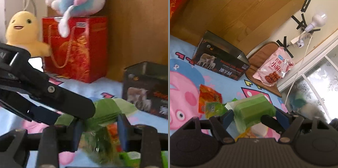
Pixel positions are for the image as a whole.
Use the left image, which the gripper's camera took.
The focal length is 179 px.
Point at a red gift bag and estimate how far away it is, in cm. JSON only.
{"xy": [77, 47], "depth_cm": 50.4}
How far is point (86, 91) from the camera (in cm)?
45.6
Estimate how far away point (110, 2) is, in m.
0.53
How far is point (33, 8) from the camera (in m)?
0.77
